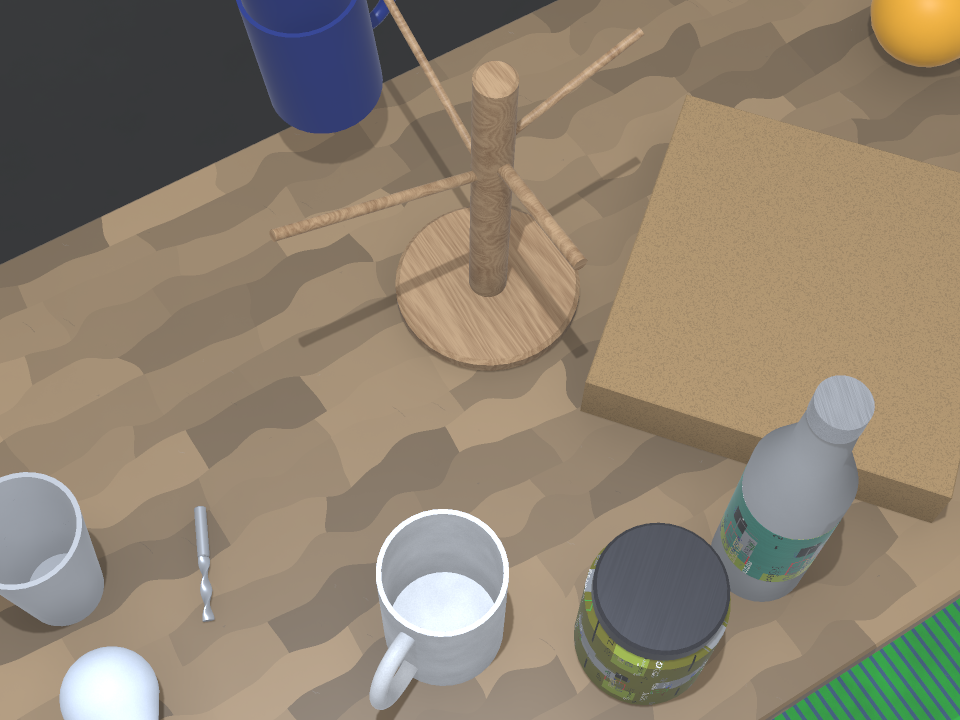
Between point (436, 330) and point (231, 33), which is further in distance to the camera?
point (231, 33)

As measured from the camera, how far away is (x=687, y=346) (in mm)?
938

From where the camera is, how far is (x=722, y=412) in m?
0.917

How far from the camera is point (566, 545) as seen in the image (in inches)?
36.36

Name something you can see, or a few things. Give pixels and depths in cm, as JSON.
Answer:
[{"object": "cup", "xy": [42, 546], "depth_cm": 89.7}, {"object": "bottle", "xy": [794, 493], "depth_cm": 77.2}]

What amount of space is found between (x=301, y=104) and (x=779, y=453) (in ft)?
1.314

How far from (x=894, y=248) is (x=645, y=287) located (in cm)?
17.2

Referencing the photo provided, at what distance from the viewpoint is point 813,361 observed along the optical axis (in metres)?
0.934

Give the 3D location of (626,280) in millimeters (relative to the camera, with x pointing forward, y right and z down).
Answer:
(959, 97, -53)

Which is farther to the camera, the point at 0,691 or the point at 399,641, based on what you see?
the point at 0,691

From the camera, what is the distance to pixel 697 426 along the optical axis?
3.041ft

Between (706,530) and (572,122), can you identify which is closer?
(706,530)

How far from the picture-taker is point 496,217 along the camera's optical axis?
35.38 inches

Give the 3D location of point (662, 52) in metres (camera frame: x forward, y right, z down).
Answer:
(1.102, 0.139, -0.233)

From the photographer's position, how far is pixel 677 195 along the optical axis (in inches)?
38.97

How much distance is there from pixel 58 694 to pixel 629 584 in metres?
0.354

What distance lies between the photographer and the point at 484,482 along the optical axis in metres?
0.942

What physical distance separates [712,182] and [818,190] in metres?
0.073
